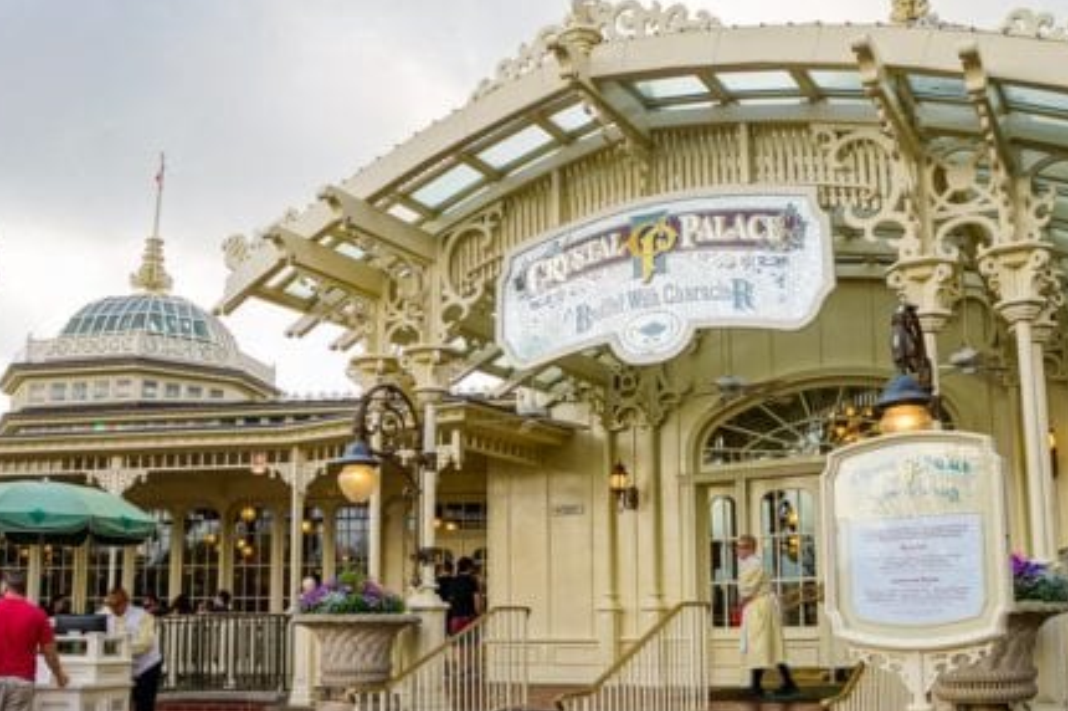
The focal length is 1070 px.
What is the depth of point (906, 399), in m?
4.930
